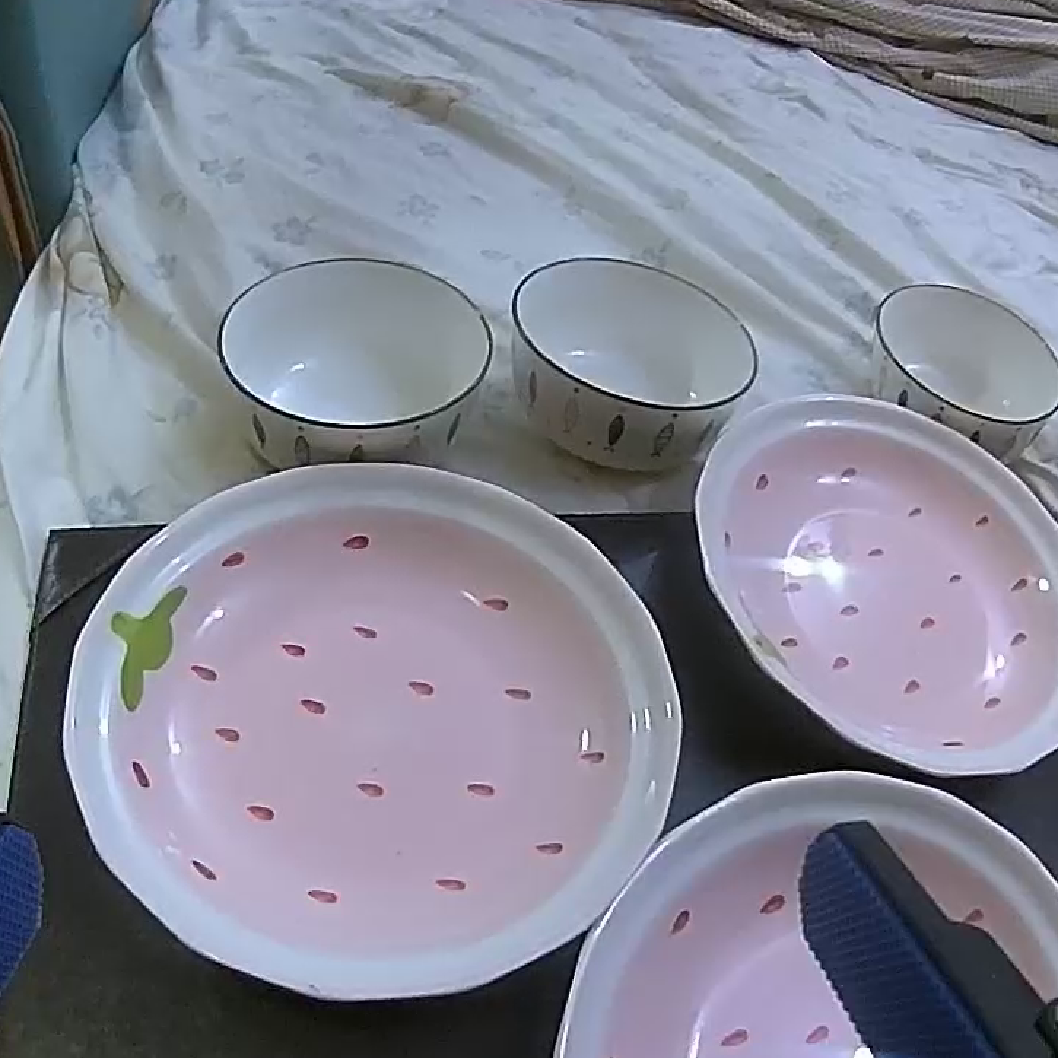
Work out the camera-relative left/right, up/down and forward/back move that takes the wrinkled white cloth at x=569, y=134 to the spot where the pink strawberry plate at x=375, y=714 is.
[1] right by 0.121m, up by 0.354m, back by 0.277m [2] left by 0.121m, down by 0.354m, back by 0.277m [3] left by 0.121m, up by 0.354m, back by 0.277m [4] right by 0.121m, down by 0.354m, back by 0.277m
[2] left by 0.121m, down by 0.354m, back by 0.277m
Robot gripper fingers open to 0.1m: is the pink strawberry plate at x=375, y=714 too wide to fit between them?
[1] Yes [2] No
[1] Yes
